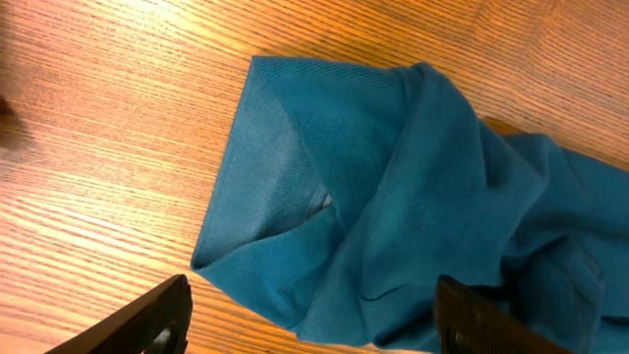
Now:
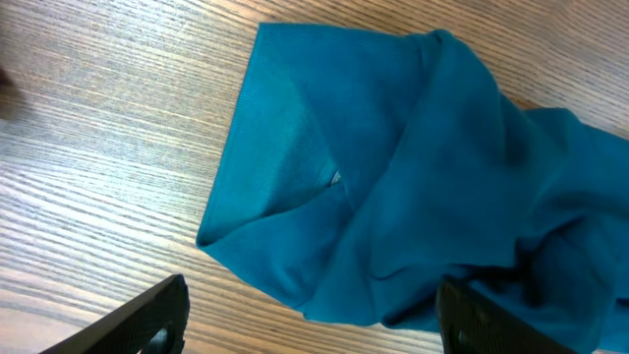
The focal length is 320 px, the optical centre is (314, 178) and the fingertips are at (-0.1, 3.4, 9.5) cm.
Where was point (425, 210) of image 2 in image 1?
[413, 231]
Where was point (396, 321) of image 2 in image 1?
[388, 341]
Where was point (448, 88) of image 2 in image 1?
[432, 116]
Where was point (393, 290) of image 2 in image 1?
[384, 311]
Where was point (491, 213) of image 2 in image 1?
[478, 234]
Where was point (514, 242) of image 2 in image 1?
[500, 261]
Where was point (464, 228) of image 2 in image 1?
[452, 249]
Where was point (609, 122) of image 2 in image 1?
[587, 145]
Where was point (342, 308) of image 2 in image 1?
[335, 328]
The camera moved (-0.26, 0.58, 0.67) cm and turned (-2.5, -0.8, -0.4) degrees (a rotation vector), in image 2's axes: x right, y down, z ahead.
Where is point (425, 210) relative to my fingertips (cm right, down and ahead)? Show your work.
Match in image 1: (413, 231)
Lens distortion: small
With the camera's turn undone = (413, 231) rotated by (2.5, 0.8, 0.4) degrees = (417, 218)
Disparity in x = 417 - 425 = -8 px, too small to triangulate
Depth by eye ~ 19.6 cm
Right of the camera = (x - centre x) * depth / focal length = (425 - 314) * 19.6 / 320 = 6.8 cm
Down from the camera = (y - centre y) * depth / focal length = (210 - 178) * 19.6 / 320 = 2.0 cm
From the fingertips = (right, down, depth) - fingertips = (6.8, 2.0, 19.6) - (-0.1, 3.4, 9.5) = (6.9, -1.4, 10.1) cm
If I closed now, would that point be between the fingertips? no
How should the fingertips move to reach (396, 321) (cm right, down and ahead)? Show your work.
Match in image 1: (388, 341)
Lens distortion: small
With the camera's turn undone = (388, 341) rotated by (2.5, 0.8, 0.4) degrees = (390, 325)
Disparity in x = 390 - 396 = -6 px, too small to triangulate
Depth by eye ~ 22.3 cm
Right of the camera = (x - centre x) * depth / focal length = (396 - 314) * 22.3 / 320 = 5.7 cm
Down from the camera = (y - centre y) * depth / focal length = (321 - 178) * 22.3 / 320 = 10.0 cm
From the fingertips = (right, down, depth) - fingertips = (5.7, 10.0, 22.3) - (-0.1, 3.4, 9.5) = (5.8, 6.6, 12.8) cm
If I closed now, would that point be between the fingertips? no
